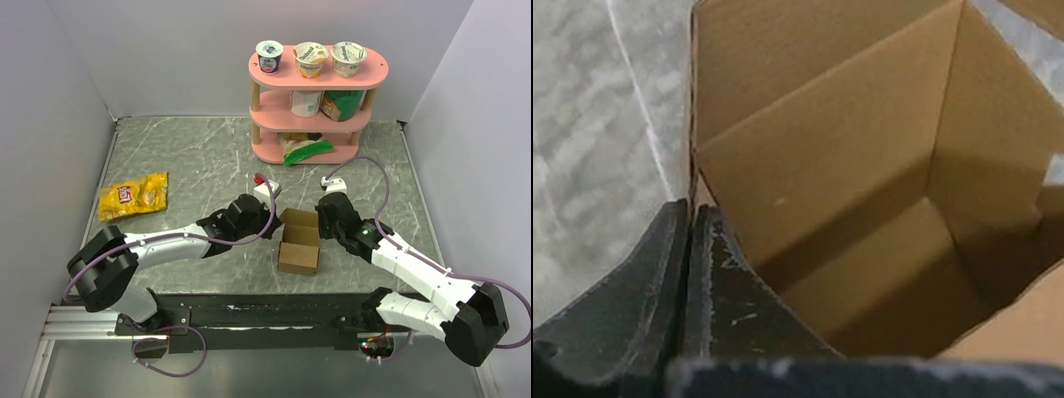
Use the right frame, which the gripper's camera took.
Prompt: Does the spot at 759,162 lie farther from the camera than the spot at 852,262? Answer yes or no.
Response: no

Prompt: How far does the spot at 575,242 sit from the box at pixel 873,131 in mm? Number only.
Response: 108

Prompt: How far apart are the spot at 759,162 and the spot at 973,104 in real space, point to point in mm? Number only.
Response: 71

